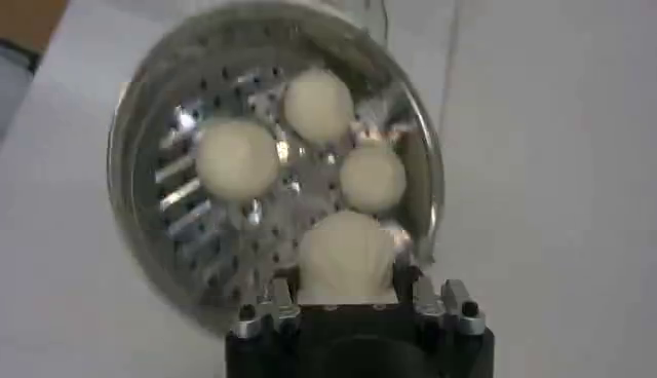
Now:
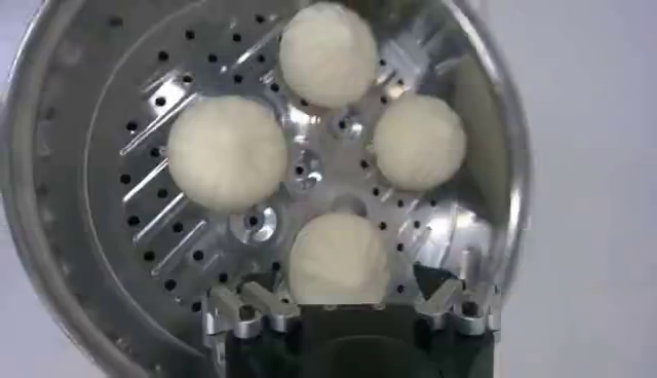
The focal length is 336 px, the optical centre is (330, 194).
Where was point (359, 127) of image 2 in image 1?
[333, 160]
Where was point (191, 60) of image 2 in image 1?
[222, 91]
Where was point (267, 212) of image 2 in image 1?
[256, 205]
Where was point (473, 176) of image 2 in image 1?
[407, 205]
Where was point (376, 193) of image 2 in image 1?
[337, 208]
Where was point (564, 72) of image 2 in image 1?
[492, 147]
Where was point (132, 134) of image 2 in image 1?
[172, 130]
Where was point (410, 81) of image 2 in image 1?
[373, 132]
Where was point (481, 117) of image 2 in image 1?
[418, 166]
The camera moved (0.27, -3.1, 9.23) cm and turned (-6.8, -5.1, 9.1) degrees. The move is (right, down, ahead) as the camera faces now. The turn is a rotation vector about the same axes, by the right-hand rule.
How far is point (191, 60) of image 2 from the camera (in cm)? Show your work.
In image 1: (222, 91)
Lens distortion: small
Without the rotation = (222, 91) rotated by (6.8, 5.1, -9.1) degrees = (232, 66)
Shift in x = 232 - 191 = 41 px
Pixels from centre = 232 - 330 = -98 px
Depth = (focal length × move right - pixels from centre × move ahead) / shift = (336 × 0.27 - (-98) × 9.23) / 41 = (90.72 - (-904.54)) / 41 = 995.26 / 41 = 24.3 cm
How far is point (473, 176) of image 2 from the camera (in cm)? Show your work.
In image 1: (407, 205)
Lens distortion: small
Without the rotation = (407, 205) rotated by (6.8, 5.1, -9.1) degrees = (437, 150)
Shift in x = 437 - 473 = -36 px
Pixels from centre = 437 - 330 = 107 px
Depth = (focal length × move right - pixels from centre × move ahead) / shift = (336 × 0.27 - 107 × 9.23) / (-36) = (90.72 - 987.61) / (-36) = -896.89 / (-36) = 24.9 cm
